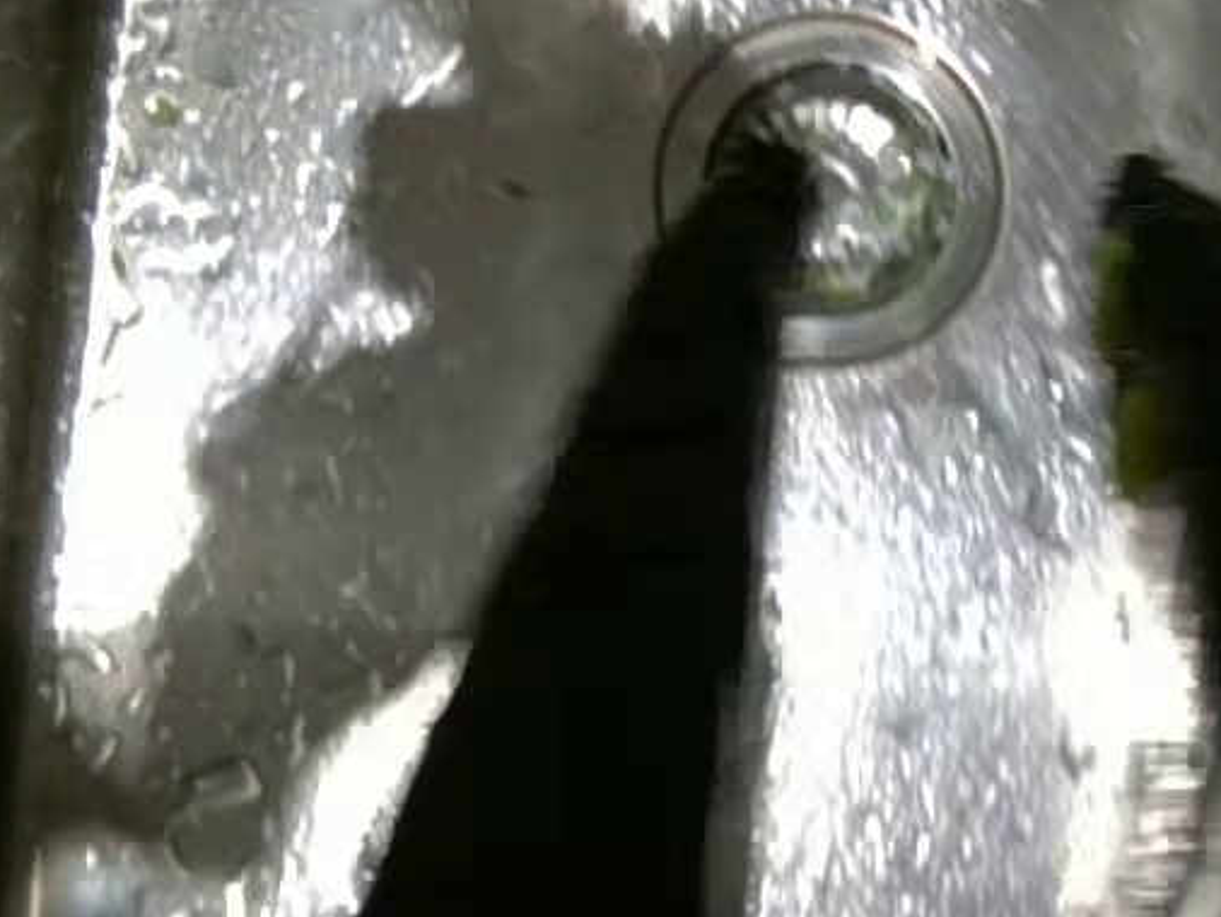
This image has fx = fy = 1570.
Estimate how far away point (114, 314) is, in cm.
47.7
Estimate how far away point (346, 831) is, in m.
0.491
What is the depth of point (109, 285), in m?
0.477
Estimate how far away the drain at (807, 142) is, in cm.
51.6
